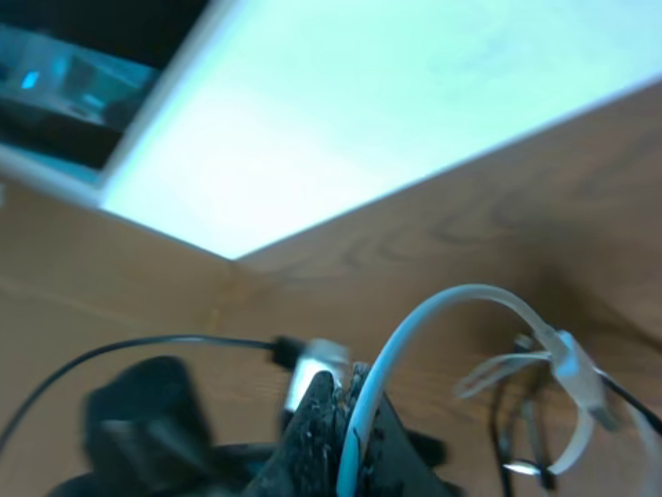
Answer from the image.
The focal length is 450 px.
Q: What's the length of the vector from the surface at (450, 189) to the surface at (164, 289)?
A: 29.7 inches
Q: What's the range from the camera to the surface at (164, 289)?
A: 43.1 inches
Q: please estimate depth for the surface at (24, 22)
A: 27.4 inches
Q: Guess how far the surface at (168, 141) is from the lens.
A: 29.7 inches
